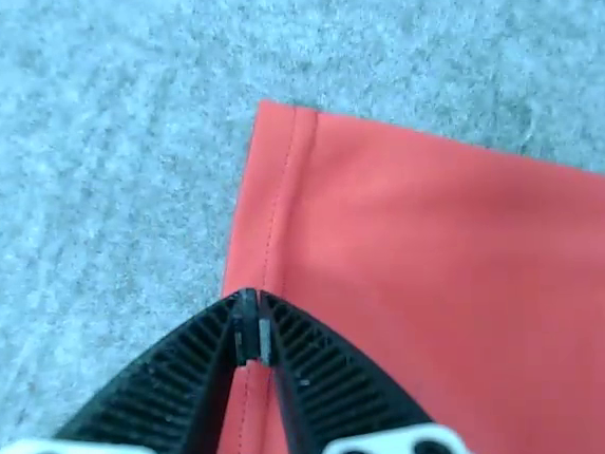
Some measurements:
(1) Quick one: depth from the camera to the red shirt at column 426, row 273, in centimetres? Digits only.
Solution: 14.9
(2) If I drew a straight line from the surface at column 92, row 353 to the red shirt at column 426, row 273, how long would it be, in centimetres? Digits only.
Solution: 10.3
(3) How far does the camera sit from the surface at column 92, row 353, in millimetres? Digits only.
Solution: 142
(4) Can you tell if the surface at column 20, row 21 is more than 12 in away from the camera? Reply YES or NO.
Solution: NO
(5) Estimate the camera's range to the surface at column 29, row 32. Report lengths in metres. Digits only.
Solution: 0.145
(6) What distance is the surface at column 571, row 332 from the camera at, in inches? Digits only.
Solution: 6.0
